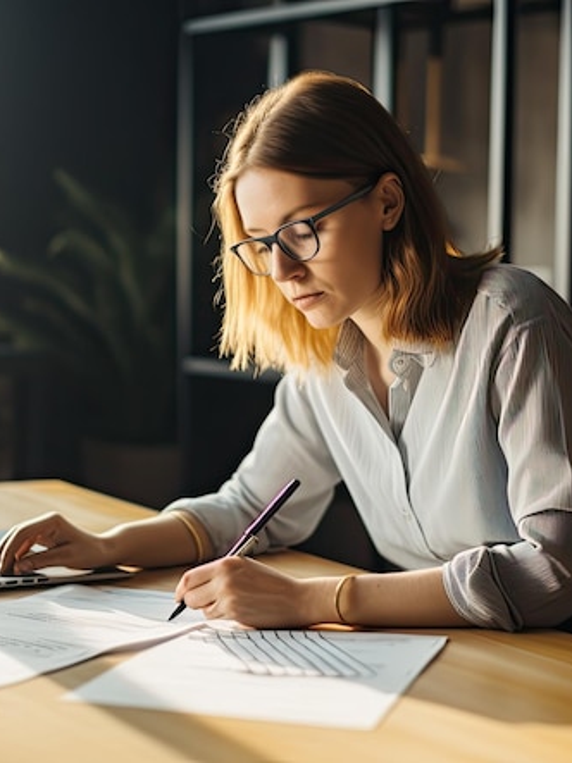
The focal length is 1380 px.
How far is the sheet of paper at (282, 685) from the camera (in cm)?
126.5
